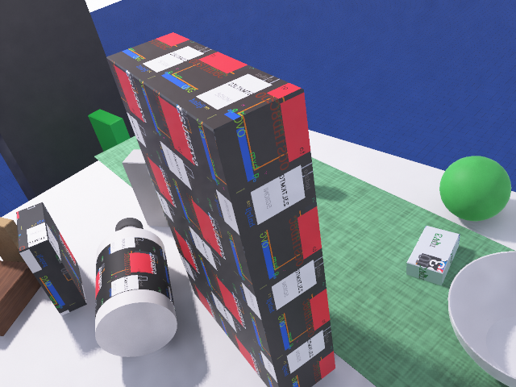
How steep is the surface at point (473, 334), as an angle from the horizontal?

~42°

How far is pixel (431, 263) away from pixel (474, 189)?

~8.5cm

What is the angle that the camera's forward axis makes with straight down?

~53°

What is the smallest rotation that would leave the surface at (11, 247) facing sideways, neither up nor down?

~0°

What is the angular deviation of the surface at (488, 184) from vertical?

~43°

